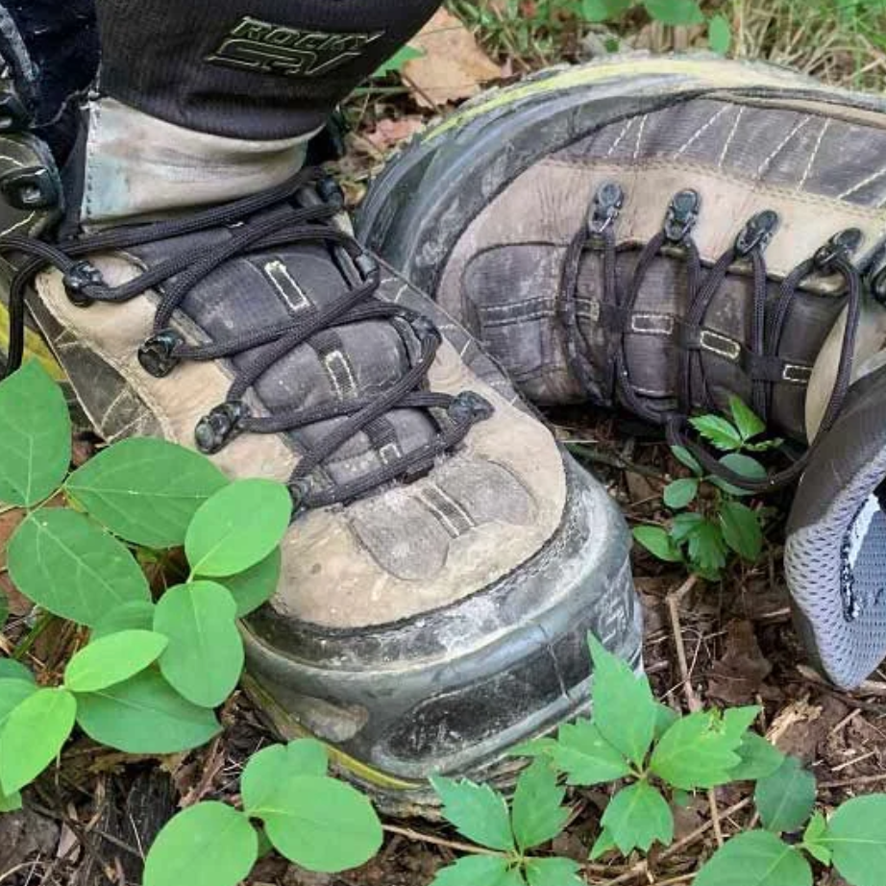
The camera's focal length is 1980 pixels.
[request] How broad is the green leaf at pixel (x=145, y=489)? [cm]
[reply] 2.7 centimeters
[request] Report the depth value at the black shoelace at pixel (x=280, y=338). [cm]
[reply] 56.5 centimeters
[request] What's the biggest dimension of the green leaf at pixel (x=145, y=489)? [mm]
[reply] 40 millimeters
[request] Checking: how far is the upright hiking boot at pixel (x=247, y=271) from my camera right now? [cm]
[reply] 57.5 centimeters
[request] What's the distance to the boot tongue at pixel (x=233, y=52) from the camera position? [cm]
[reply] 52.9 centimeters
